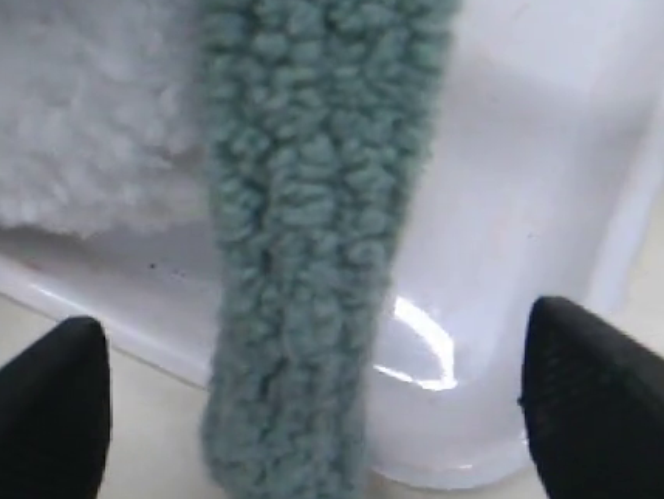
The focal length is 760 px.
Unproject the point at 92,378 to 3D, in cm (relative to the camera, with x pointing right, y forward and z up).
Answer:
(-3.5, 11.1, -1.9)

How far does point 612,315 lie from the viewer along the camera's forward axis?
0.592ft

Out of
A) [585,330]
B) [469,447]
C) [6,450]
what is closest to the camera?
[6,450]

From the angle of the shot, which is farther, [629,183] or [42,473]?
[629,183]

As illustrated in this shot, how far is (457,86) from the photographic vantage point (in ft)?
0.634

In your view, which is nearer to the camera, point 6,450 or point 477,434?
point 6,450

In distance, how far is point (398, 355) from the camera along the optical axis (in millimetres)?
178

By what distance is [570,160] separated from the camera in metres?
0.187

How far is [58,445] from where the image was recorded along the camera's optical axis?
9.9 cm

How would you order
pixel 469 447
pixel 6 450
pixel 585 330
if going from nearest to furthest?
pixel 6 450 → pixel 585 330 → pixel 469 447

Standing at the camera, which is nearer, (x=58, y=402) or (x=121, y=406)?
(x=58, y=402)

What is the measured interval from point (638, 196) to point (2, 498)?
15.5 cm

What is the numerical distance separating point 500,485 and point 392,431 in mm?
25

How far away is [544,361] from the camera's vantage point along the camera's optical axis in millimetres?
114

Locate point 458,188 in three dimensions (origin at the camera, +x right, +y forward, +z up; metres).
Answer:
(0.031, 0.187, 0.015)

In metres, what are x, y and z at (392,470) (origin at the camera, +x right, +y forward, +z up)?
(0.013, 0.174, -0.048)

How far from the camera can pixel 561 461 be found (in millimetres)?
111

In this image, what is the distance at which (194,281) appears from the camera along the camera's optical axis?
0.606ft

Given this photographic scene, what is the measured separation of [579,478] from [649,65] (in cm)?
12.5

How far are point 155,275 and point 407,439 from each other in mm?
70

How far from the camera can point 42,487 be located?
9.4 cm

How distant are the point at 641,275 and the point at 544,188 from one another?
29mm
